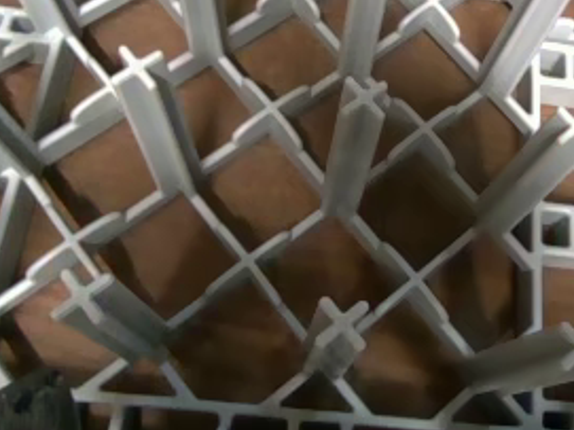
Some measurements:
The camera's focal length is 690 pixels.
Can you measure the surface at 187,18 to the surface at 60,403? 6.5 inches
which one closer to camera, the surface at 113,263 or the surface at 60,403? the surface at 60,403
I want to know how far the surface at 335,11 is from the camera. 10.9 inches
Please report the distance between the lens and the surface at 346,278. 9.6 inches
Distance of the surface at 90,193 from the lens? 10.0 inches
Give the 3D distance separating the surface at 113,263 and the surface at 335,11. 5.1 inches
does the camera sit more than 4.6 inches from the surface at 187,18 yes
